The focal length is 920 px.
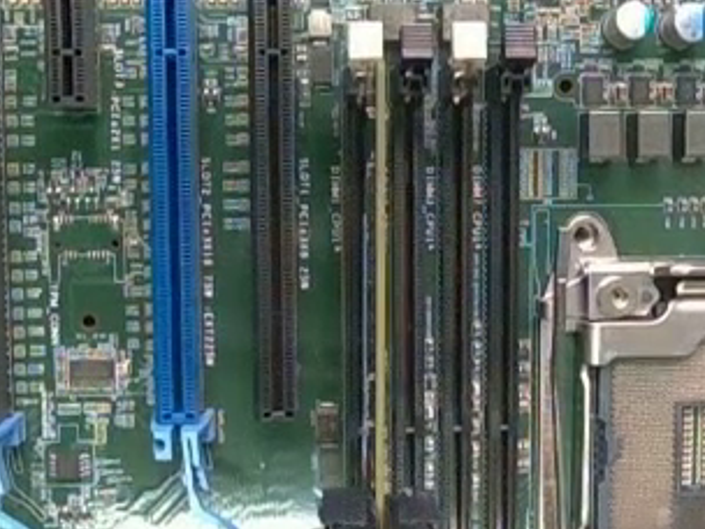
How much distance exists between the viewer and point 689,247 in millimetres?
202

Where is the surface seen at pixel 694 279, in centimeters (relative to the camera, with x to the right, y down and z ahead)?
(7.5, 0.3, 20.0)

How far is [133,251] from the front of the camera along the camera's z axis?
19.4 centimetres

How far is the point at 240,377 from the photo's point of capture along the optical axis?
7.79 inches

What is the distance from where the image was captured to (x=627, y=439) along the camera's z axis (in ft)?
0.66

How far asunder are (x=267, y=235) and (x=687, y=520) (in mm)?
112

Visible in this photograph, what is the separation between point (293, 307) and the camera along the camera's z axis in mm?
194

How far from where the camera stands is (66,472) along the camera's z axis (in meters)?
0.20

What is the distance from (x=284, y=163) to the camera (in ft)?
0.63

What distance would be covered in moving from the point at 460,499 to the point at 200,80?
107 mm

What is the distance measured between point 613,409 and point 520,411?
0.066ft

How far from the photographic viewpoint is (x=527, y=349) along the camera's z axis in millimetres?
201

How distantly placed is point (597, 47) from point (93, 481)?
0.472 ft

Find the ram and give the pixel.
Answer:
(383, 302)

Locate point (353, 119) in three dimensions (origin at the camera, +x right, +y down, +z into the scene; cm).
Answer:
(0.0, -3.1, 19.3)
